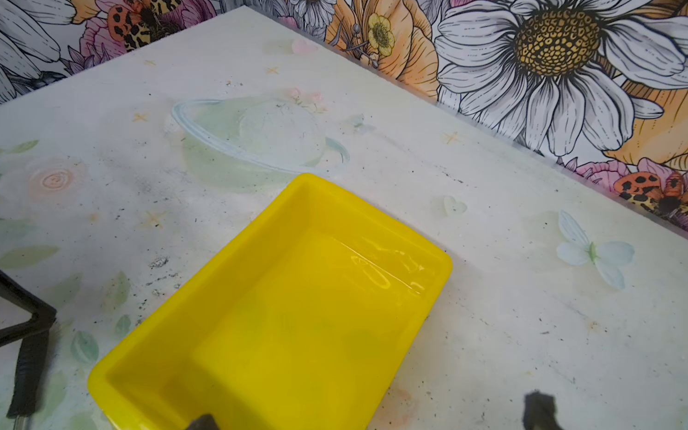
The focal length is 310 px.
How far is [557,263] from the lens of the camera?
365 mm

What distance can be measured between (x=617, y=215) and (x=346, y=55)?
55.4cm

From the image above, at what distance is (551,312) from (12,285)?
1.580 feet

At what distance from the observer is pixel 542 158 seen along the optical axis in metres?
0.510

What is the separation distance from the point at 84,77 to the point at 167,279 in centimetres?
39.2

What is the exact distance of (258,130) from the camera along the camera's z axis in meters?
0.492

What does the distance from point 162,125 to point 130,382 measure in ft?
1.172

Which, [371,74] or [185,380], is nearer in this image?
[185,380]

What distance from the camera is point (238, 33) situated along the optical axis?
0.653 meters

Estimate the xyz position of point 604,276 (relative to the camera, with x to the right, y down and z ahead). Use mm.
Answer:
(328, 72, 354)

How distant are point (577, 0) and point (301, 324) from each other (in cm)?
48.9

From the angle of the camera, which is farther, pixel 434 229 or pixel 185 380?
pixel 434 229

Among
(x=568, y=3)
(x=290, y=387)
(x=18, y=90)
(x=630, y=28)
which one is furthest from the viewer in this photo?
(x=18, y=90)

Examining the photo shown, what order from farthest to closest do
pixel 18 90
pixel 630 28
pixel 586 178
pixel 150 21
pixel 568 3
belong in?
pixel 150 21 → pixel 18 90 → pixel 586 178 → pixel 568 3 → pixel 630 28

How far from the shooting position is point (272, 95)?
54.3cm

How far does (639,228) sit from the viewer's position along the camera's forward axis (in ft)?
1.313

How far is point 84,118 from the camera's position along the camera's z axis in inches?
19.30

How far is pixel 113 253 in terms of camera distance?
0.361m

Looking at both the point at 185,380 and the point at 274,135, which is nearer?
the point at 185,380

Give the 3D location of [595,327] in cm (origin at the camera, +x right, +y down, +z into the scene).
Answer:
(28.7, 11.9, 31.6)

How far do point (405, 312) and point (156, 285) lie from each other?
26.4 centimetres

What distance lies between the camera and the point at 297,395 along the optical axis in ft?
0.893

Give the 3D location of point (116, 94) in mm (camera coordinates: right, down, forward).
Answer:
(-339, -167, 525)
